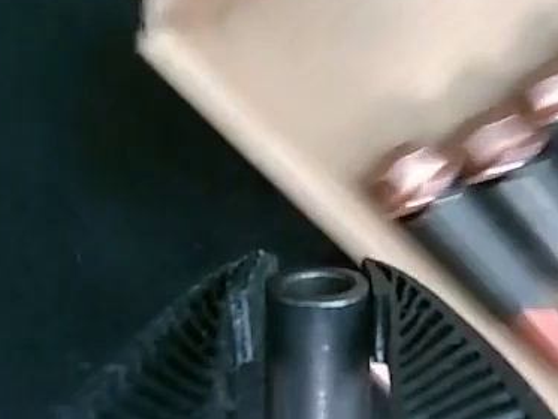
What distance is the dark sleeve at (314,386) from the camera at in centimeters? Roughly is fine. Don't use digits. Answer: twelve centimetres
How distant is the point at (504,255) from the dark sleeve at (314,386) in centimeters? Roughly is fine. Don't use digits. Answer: seven centimetres
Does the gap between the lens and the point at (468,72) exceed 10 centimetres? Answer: yes
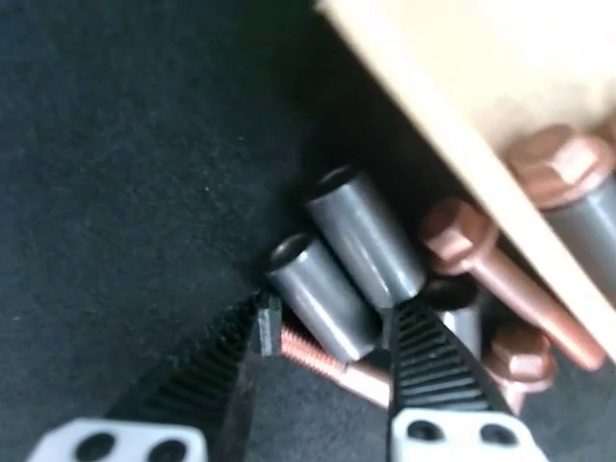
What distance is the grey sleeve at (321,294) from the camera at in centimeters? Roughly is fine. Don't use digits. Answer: eleven centimetres
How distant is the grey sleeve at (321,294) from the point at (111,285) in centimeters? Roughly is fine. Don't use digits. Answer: seven centimetres
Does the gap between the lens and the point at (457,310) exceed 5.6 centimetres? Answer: yes
